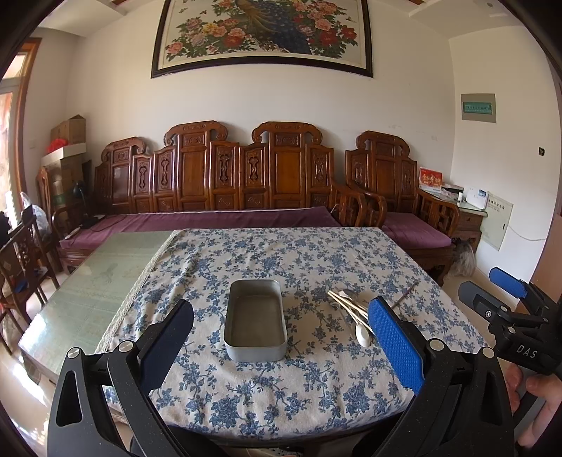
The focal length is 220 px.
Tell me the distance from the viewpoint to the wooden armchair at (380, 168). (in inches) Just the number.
60.5

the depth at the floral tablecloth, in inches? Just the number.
13.1

